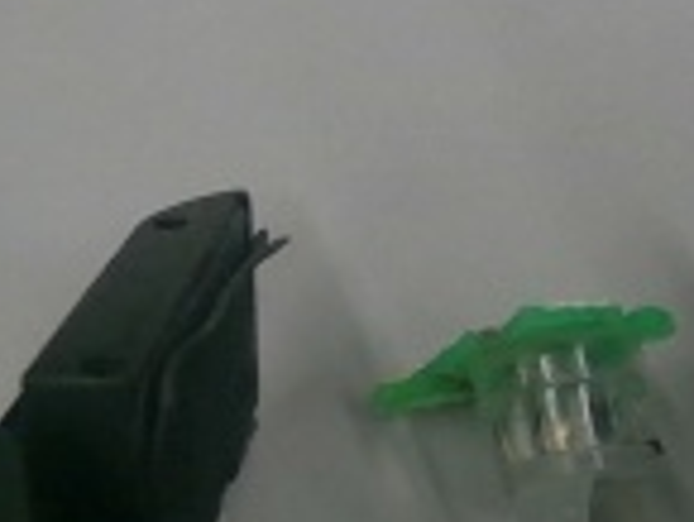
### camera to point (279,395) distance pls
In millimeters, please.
113 millimeters.

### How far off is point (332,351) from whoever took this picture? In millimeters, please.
114 millimeters.

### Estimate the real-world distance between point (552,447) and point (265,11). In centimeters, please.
7.6 centimeters.

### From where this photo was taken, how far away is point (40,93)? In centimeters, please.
13.2 centimeters.

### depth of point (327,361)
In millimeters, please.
113 millimeters.

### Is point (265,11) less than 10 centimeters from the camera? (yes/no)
No.

